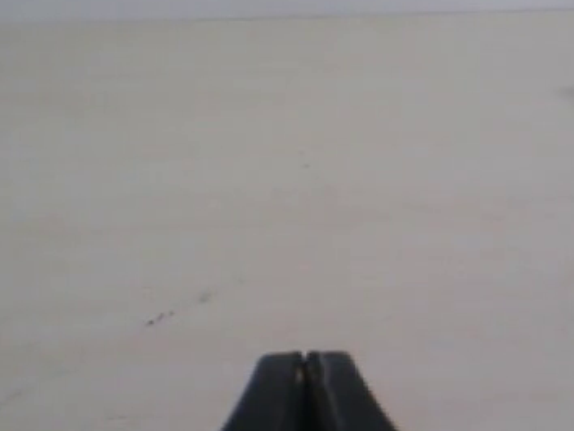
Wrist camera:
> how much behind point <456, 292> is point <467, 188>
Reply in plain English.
Point <467, 188> sits deeper in the scene than point <456, 292>, by 7.2 cm.
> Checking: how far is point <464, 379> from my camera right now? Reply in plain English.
The range from the camera to point <464, 379> is 34.5 cm.
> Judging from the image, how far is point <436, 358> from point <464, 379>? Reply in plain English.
Measured in 3D, the distance from point <436, 358> to point <464, 379> is 1.6 cm.
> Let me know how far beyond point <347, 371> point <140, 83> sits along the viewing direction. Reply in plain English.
Subtracting the depth of point <347, 371> from that of point <140, 83> gives 45.9 cm.
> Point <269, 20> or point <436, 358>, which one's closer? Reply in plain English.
Between point <436, 358> and point <269, 20>, the one that comes first in depth is point <436, 358>.
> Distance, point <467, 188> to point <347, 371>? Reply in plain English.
The Euclidean distance from point <467, 188> to point <347, 371> measures 37.1 cm.
